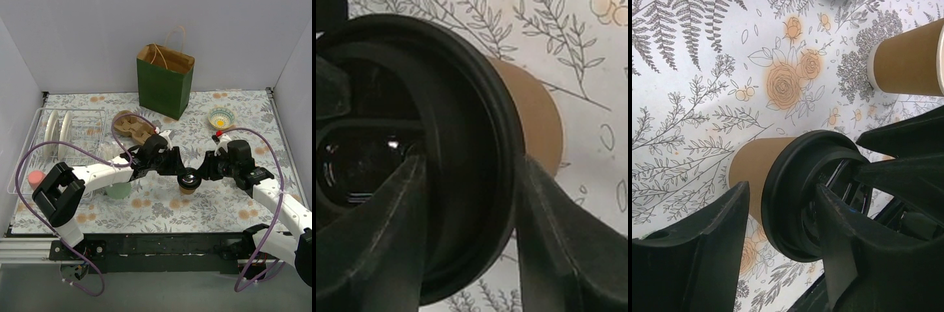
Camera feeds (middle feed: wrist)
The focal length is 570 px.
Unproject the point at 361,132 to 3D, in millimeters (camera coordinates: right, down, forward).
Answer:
(-33, -7, 170)

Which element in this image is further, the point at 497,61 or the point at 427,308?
the point at 427,308

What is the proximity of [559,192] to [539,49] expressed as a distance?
13.5cm

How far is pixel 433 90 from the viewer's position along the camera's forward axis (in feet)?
0.500

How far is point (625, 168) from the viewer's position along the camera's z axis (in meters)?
0.232

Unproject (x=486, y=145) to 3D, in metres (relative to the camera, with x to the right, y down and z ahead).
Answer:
(0.004, -0.003, 0.157)

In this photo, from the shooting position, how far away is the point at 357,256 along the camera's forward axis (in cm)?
8.5

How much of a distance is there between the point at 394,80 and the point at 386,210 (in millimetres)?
63

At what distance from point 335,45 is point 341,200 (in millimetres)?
48

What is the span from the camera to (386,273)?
0.085 metres

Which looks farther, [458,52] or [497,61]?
[497,61]

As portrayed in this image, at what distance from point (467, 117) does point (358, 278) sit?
0.278 ft

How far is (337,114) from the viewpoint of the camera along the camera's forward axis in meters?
0.160

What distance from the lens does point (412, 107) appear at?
160 millimetres

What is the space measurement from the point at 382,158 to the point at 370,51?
0.032 m

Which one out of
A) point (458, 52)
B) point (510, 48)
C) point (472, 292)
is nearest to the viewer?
point (458, 52)

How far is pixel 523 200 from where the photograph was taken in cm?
12.0

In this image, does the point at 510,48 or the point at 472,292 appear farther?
the point at 472,292

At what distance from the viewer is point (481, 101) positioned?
15.8cm

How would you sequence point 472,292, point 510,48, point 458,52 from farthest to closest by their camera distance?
point 472,292 > point 510,48 > point 458,52

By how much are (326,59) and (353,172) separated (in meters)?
0.035

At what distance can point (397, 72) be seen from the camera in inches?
6.11

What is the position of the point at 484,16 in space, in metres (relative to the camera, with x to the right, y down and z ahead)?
(0.006, -0.063, 0.251)
